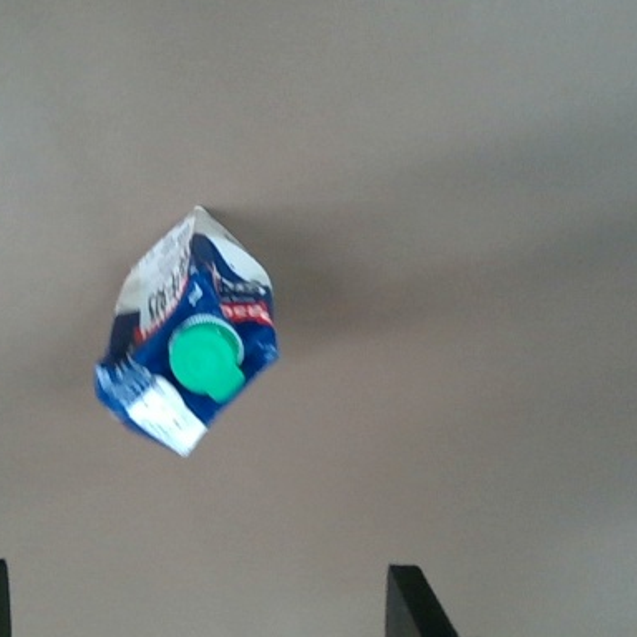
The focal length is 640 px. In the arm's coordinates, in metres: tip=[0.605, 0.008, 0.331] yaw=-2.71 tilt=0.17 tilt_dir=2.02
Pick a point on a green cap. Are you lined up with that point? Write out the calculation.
Green cap: at (203, 345)
Where the gripper would land: (218, 392)
Gap right in the image ≈ -0.006 m
Gap up in the image ≈ 0.023 m
Image right, in the arm's axes = (cos(yaw), sin(yaw)) = (cos(-2.71), sin(-2.71)) = (-0.908, -0.418)
Image up, in the arm's axes = (-sin(yaw), cos(yaw)) = (0.418, -0.908)
Move = gap right * image right + gap up * image up = -0.006 * (-0.908, -0.418) + 0.023 * (0.418, -0.908) = (0.015, -0.018) m
New position = tip + move = (0.605, 0.008) + (0.015, -0.018) = (0.620, -0.010) m
Distance to move = sqrt(0.015^2 + (-0.018)^2) = 0.023 m
Lined up (within 0.02 m)? 0.023 >= 0.02, so no
